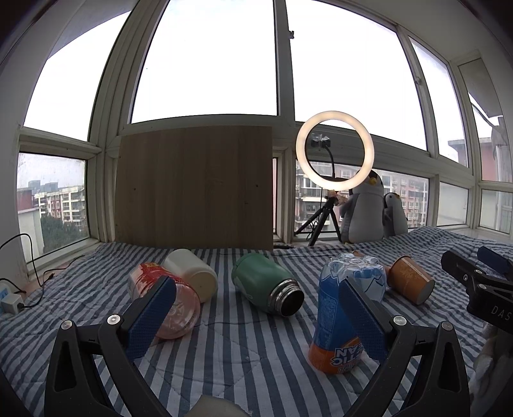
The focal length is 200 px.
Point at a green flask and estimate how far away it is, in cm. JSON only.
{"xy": [265, 283], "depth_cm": 27.0}
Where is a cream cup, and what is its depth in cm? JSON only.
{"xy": [192, 273], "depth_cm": 28.2}
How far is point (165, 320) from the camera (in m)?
0.19
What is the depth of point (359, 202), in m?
0.65
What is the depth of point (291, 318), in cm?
26.1
